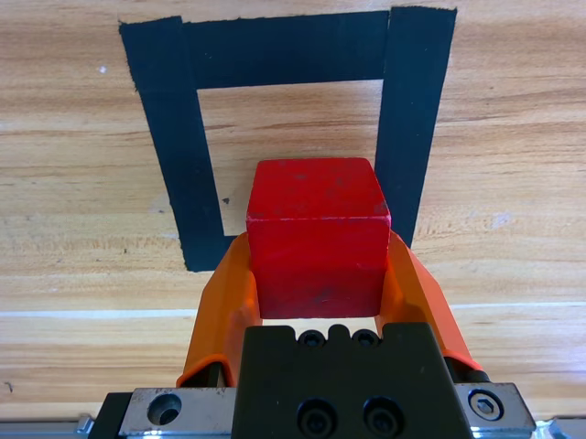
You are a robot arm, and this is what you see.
So how far away from us is the red cube @ (x=318, y=236) in this picture (metres)?
about 0.101 meters
In terms of distance to the camera, which is greater: the point at (x=333, y=303) or the point at (x=553, y=358)?
the point at (x=553, y=358)
From this vantage point, how far off is the point at (x=178, y=190) (metres)?
about 0.144 meters
how far away is the point at (x=362, y=224) from the red cube @ (x=318, y=236)
Report lengths in metres.
about 0.012 meters
How far from the camera would you say the point at (x=397, y=155) is (metres)?
about 0.134 meters
Checking: how far is the point at (x=170, y=268) from my camera right now (metres)?
about 0.168 meters
What is the direct line distance between the point at (x=170, y=268) and the point at (x=397, y=155) (metres)?
about 0.112 meters
Which is further into the scene, the point at (x=362, y=224) or the point at (x=270, y=104)?
the point at (x=270, y=104)
